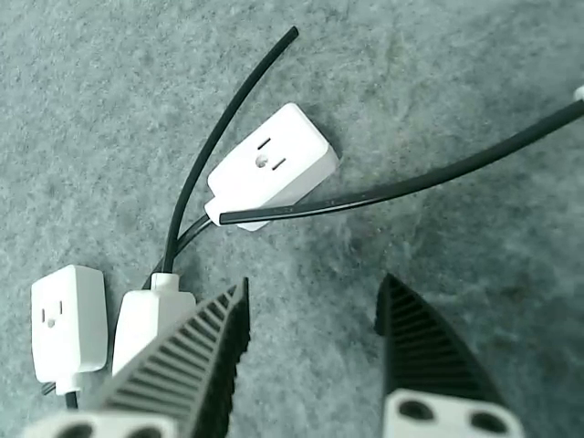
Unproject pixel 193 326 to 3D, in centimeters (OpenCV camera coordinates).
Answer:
(-2.2, 2.7, 10.3)

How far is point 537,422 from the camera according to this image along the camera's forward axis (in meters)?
0.125

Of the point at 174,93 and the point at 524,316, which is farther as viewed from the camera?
the point at 174,93

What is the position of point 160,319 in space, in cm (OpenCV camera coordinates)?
(-4.7, 4.0, 15.9)

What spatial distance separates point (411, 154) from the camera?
16.0cm

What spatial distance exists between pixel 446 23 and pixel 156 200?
0.509 ft

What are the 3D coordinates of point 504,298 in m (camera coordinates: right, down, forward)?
(0.072, 0.027, 0.136)

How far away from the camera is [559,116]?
0.131 meters

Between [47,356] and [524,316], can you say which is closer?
[524,316]

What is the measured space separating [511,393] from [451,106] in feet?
0.333

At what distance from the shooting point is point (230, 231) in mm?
180

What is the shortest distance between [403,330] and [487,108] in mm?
96

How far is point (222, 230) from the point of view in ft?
0.596

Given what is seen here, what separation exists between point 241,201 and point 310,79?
0.214ft

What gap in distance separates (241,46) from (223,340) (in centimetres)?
16.0

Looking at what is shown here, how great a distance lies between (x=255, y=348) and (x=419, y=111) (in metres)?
0.114

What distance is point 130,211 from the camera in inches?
8.65

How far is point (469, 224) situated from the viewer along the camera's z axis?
0.473 ft

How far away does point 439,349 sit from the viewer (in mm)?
94

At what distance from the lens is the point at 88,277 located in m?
0.196

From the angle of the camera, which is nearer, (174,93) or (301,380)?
(301,380)
